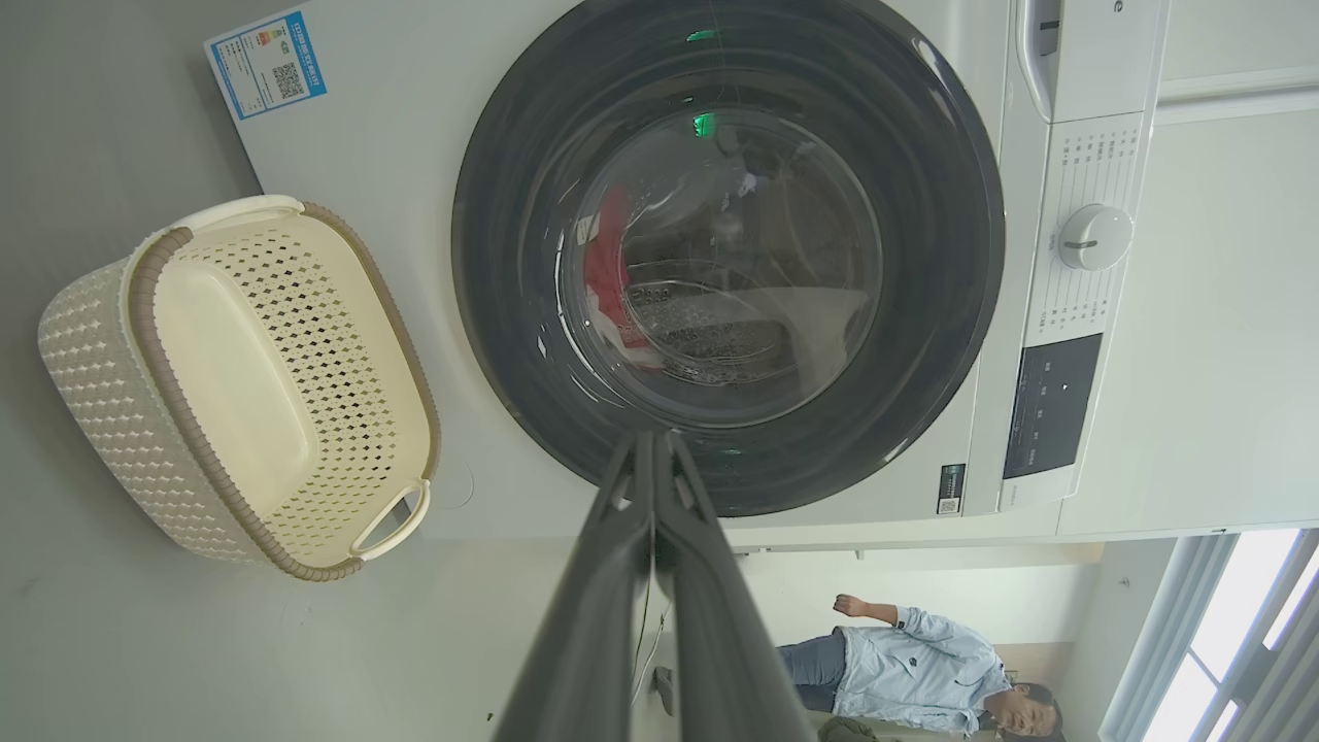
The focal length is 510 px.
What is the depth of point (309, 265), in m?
0.41
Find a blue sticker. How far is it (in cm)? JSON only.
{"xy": [268, 65], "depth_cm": 37.3}
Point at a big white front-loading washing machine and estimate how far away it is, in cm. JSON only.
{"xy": [739, 220], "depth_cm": 44.0}
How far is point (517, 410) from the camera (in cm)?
45.5
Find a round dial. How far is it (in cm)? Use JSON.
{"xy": [1096, 233], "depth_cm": 35.0}
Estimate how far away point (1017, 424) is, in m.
0.43
